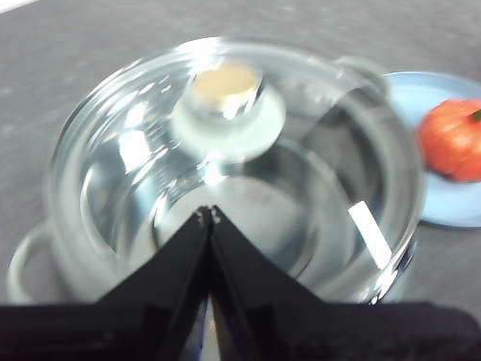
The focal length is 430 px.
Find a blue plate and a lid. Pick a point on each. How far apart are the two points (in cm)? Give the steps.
Blue plate: at (474, 204), depth: about 40.2 cm
Lid: at (275, 134), depth: about 25.2 cm
Gap across the image: about 21.7 cm
Depth gap = 40.2 - 25.2 = 15.0 cm
Distance = sqrt(gap across the image^2 + depth gap^2) = sqrt(21.7^2 + 15.0^2) = 26.4 cm
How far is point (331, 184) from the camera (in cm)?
35.8
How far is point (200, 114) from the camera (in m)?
0.249
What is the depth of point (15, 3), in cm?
70.4
